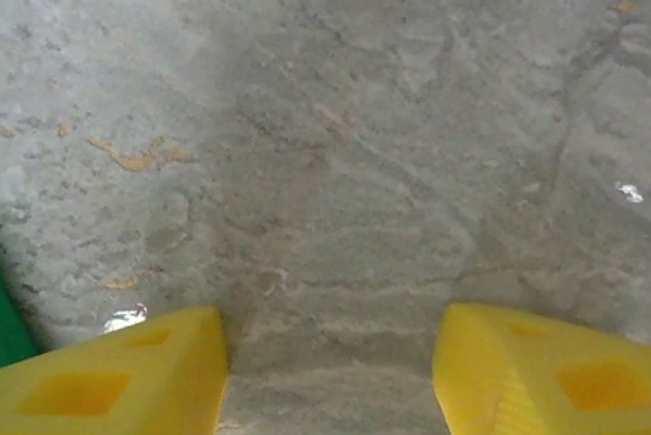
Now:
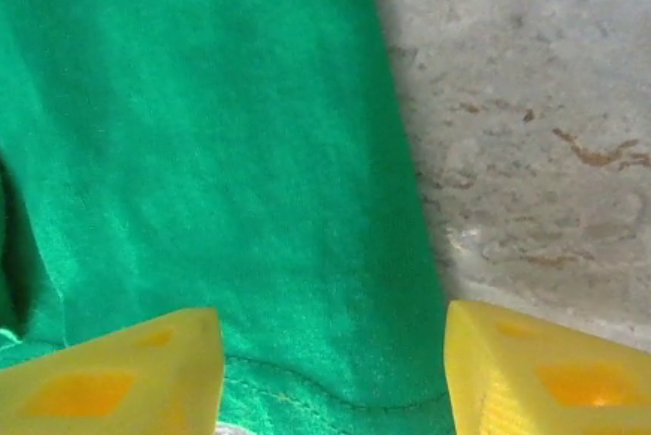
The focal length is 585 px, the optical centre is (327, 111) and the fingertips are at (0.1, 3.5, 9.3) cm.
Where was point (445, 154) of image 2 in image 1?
out of view
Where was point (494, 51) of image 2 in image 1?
[12, 66]
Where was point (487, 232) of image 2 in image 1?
[59, 266]
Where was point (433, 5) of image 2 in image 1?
out of view
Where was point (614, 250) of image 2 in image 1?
[178, 256]
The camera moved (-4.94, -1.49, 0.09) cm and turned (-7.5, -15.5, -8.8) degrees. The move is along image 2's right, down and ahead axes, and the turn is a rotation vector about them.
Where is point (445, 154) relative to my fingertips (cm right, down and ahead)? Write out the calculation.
Same point in image 1: out of view, so can't triangulate
Estimated depth ~ 10.7 cm
Right of the camera = (x - centre x) * depth / focal length = (445 - 327) * 10.7 / 585 = 2.2 cm
Down from the camera = (y - centre y) * depth / focal length = (154 - 111) * 10.7 / 585 = 0.8 cm
Offset = (right, down, depth) - fingertips = (2.2, 0.8, 10.7) - (0.1, 3.5, 9.3) = (2.1, -2.7, 1.4) cm
Between the fingers? no
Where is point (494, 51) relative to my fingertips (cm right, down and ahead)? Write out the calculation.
Same point in image 1: (12, 66)
Lens distortion: small
Without the rotation = (12, 66) rotated by (7.5, 15.5, 8.8) degrees = (204, -37)
Disparity in x = 204 - 494 = -290 px
Pixels from centre = 204 - 327 = -123 px
Depth = (focal length * move right - pixels from centre * move ahead) / disparity = (585 * (-4.94) - (-123) * 0.09) / (-290) = (-2889.9 - (-11.07)) / (-290) = -2878.83 / (-290) = 9.9 cm
Right of the camera = (x - centre x) * depth / focal length = (494 - 327) * 9.9 / 585 = 2.8 cm
Down from the camera = (y - centre y) * depth / focal length = (51 - 111) * 9.9 / 585 = -1.0 cm
Offset = (right, down, depth) - fingertips = (2.8, -1.0, 9.9) - (0.1, 3.5, 9.3) = (2.7, -4.5, 0.6) cm
Between the fingers? no
